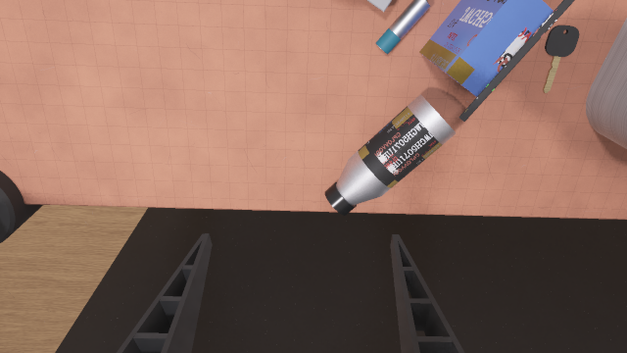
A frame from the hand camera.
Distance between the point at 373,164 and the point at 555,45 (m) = 0.186 m
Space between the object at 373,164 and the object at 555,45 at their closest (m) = 0.090 m
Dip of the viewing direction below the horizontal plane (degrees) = 64 deg
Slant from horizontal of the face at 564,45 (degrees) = 0 deg
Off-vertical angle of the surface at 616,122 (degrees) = 0 deg
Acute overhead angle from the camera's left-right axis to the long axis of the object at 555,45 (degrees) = 85 deg
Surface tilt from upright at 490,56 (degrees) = 90 deg
